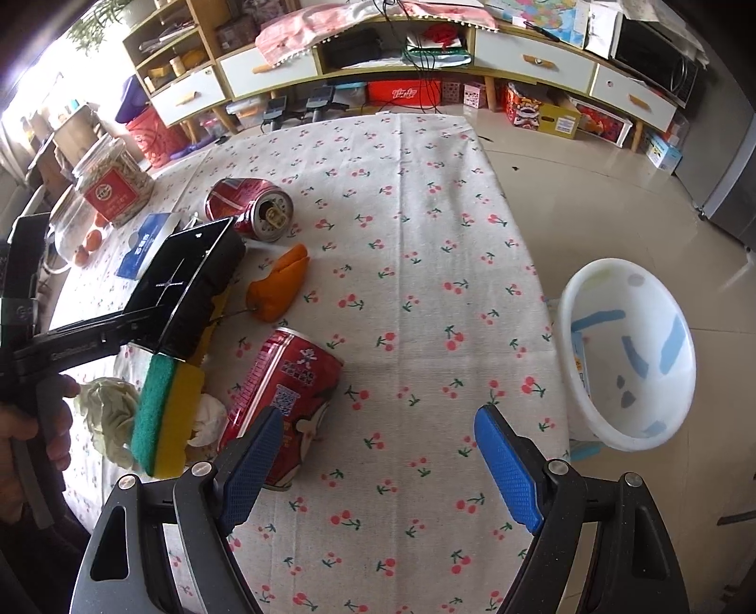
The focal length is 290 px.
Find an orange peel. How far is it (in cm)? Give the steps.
Location: (279, 288)
Opposite edges: (252, 312), (309, 261)
Span in pixels = sqrt((309 - 252)**2 + (312 - 261)**2) = 76 px
Physical span ~ 5.8 cm
Depth = focal length * physical span / span in pixels = 290 * 5.8 / 76 = 22.1 cm
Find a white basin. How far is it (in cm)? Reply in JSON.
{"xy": [629, 354], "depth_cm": 28.2}
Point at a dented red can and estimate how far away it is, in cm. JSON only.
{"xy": [284, 383], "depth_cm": 14.4}
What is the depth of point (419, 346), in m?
0.194
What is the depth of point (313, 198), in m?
0.263
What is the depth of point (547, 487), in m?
0.064
